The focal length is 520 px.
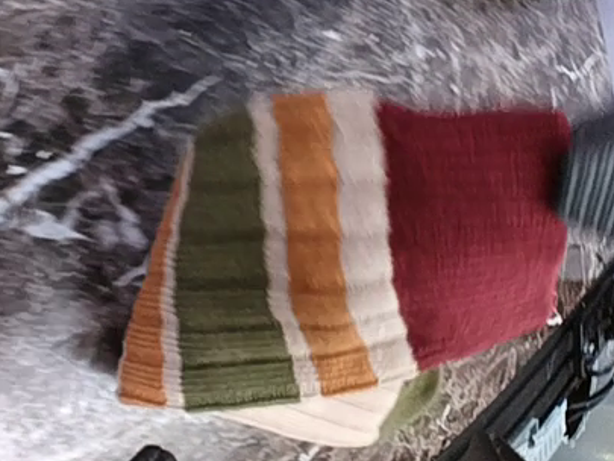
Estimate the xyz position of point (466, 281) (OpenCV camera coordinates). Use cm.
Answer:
(3.3, 1.1, 10.4)

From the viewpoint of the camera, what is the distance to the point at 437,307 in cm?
10.9

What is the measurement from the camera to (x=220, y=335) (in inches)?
5.03

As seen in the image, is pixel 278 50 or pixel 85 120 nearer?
pixel 85 120

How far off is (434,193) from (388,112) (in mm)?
21

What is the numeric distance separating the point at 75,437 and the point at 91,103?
0.12m

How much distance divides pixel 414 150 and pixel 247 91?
0.12 meters

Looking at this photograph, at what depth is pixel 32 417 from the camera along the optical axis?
0.15 m

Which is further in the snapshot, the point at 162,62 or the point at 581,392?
the point at 581,392

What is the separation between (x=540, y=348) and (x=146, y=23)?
15.09 inches

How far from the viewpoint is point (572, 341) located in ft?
1.48

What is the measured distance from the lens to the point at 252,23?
0.681 feet

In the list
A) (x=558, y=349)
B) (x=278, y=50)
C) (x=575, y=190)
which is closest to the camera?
(x=575, y=190)

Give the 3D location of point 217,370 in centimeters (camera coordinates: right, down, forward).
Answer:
(-2.3, 3.7, 13.1)

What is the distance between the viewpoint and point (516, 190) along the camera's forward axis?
9.6 cm

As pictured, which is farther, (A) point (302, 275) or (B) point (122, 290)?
(B) point (122, 290)

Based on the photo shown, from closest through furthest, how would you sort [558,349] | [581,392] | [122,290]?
[122,290] → [558,349] → [581,392]

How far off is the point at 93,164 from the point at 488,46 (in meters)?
0.29

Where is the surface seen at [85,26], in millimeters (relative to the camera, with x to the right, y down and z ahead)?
(-78, -70, 161)

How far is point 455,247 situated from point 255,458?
15.7 centimetres

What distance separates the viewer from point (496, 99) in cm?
34.3

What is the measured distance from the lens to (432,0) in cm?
29.4

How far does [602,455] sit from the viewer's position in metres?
0.56
